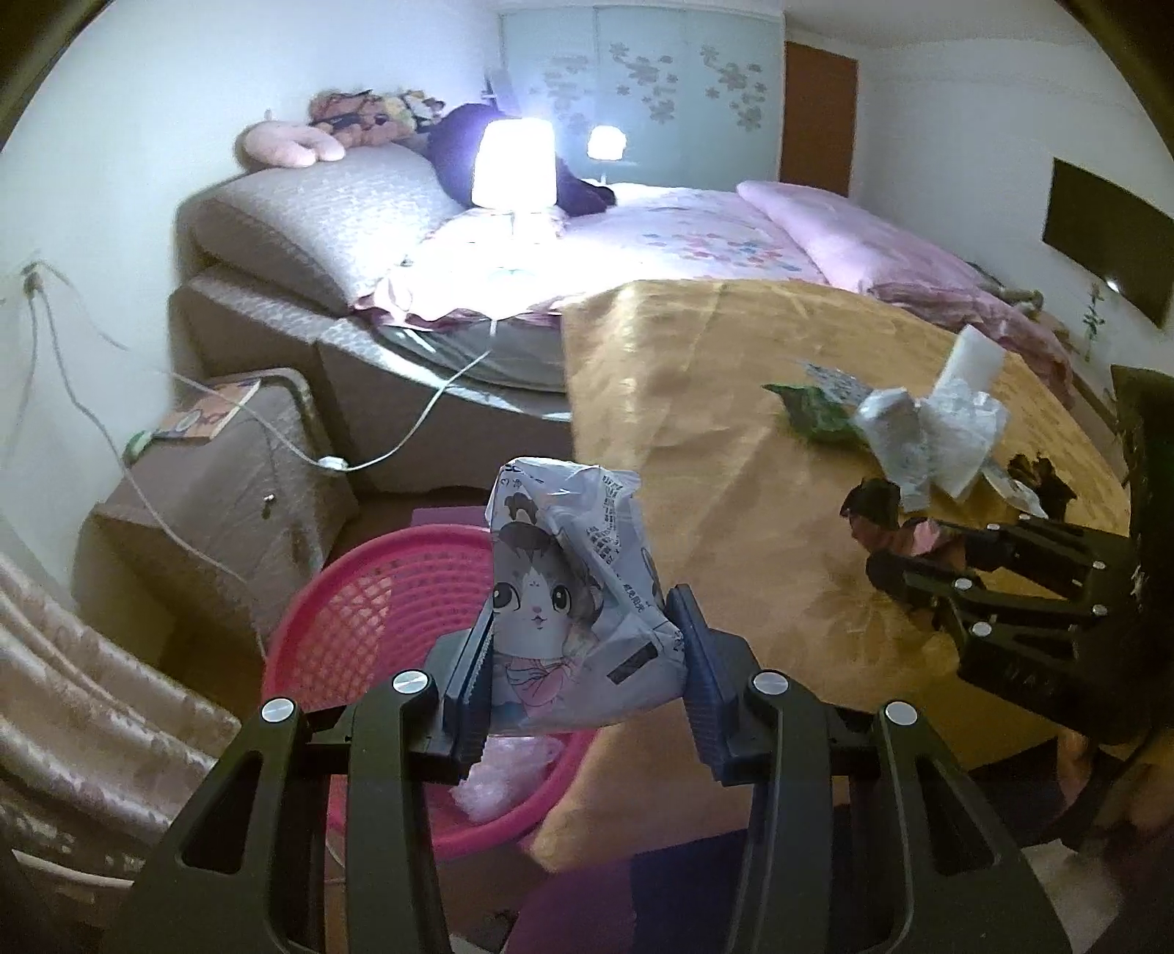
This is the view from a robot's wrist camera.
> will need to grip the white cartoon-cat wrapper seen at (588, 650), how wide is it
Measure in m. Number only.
0.041
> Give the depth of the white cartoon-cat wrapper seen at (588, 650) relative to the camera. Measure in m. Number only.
0.097
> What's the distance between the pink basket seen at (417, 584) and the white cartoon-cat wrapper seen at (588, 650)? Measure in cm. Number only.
24.3
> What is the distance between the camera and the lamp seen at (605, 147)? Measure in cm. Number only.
192.8
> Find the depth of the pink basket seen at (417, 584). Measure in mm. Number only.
305
